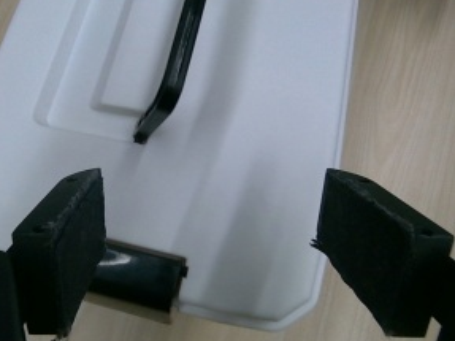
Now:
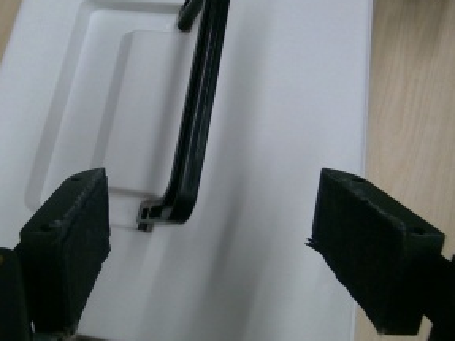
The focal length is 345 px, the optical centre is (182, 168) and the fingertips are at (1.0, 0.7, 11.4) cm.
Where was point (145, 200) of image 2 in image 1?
[140, 117]
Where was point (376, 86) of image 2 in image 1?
[374, 63]
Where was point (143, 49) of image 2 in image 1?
out of view
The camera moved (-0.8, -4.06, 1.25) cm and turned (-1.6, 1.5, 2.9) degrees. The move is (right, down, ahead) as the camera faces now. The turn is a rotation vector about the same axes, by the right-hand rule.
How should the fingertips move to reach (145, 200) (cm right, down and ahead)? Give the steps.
Match in image 1: (140, 117)
Lens distortion: small
With the camera's turn undone = (140, 117) rotated by (1.6, -1.5, -2.9) degrees = (128, 109)
Parallax in y = 109 − 200 = -91 px
Pixels from centre = 109 − 168 = -59 px
Depth = (focal length × move down − pixels from centre × move ahead) / parallax = (345 × (-4.06) − (-59) × 1.25) / (-91) = (-1400.7 − (-73.75)) / (-91) = -1326.95 / (-91) = 14.6 cm
Right of the camera = (x − centre x) × depth / focal length = (145 − 182) × 14.6 / 345 = -1.6 cm
Down from the camera = (y − centre y) × depth / focal length = (200 − 168) × 14.6 / 345 = 1.4 cm
Offset = (right, down, depth) − fingertips = (-1.6, 1.4, 14.6) − (1.0, 0.7, 11.4) = (-2.6, 0.7, 3.2) cm
Between the fingers? no
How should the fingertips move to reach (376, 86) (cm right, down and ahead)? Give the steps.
Match in image 1: (374, 63)
Lens distortion: small
With the camera's turn undone = (374, 63) rotated by (1.6, -1.5, -2.9) degrees = (358, 45)
Parallax in y = 45 − 86 = -41 px
Pixels from centre = 45 − 168 = -123 px
Depth = (focal length × move down − pixels from centre × move ahead) / parallax = (345 × (-4.06) − (-123) × 1.25) / (-41) = (-1400.7 − (-153.75)) / (-41) = -1246.95 / (-41) = 30.4 cm
Right of the camera ≈ 17.2 cm
Down from the camera ≈ -7.3 cm
Offset = (right, down, depth) − fingertips = (17.2, -7.3, 30.4) − (1.0, 0.7, 11.4) = (16.2, -8.0, 19.0) cm
Between the fingers? no
